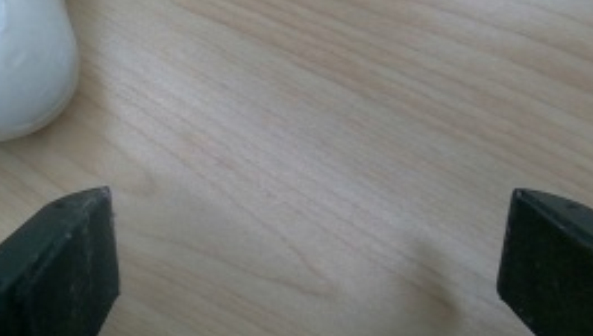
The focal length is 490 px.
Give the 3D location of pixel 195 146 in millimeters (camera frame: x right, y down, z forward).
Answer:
(-25, -5, 119)

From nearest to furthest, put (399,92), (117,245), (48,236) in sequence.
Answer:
1. (48,236)
2. (117,245)
3. (399,92)

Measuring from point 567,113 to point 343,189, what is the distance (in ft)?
0.212

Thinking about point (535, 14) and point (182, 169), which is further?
point (535, 14)

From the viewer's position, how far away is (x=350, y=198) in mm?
118

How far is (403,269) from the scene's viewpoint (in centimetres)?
11.4

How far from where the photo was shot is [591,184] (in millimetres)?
126

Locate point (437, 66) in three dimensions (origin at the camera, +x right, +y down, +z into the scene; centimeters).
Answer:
(3.7, -2.7, 13.3)

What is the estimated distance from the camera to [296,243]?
113 mm

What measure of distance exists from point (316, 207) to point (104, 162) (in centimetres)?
5.2

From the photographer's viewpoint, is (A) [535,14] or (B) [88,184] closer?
(B) [88,184]

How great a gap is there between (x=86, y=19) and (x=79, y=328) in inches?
3.42

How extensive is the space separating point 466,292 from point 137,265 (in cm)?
7.6

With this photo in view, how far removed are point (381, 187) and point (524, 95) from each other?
48 millimetres

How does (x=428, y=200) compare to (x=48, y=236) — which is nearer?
(x=48, y=236)

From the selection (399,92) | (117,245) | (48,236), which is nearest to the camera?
(48,236)

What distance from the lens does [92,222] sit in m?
0.080

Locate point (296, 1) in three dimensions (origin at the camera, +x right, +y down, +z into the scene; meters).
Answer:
(0.000, -0.046, 0.136)

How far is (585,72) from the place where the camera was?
5.41 inches

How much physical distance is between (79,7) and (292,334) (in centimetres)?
10.1

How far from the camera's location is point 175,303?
0.106m

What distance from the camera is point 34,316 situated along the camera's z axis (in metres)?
0.061

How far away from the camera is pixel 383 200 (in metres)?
0.119
